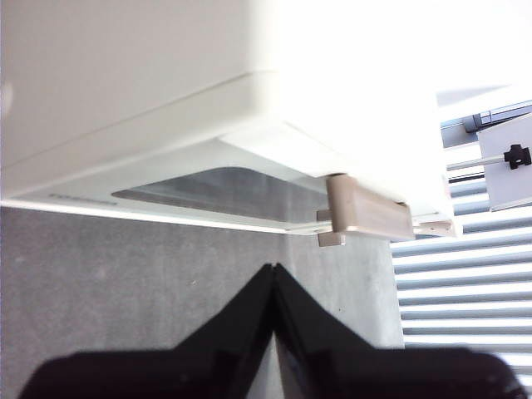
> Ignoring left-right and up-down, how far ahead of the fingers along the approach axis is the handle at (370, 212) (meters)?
0.072 metres
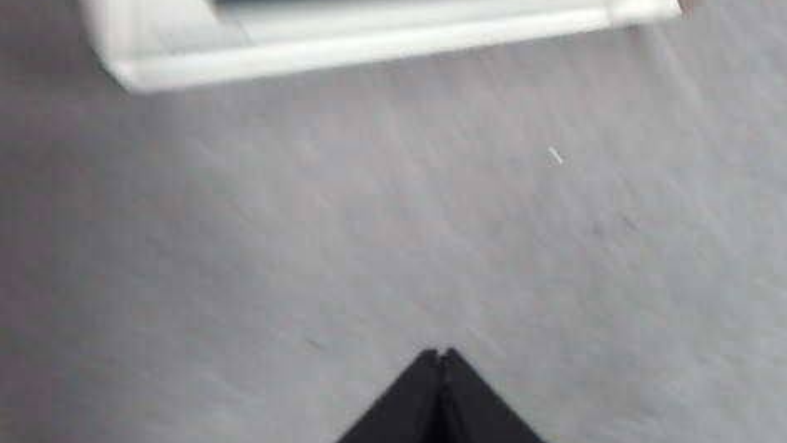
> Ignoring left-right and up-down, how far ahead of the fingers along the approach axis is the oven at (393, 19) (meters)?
0.296 metres
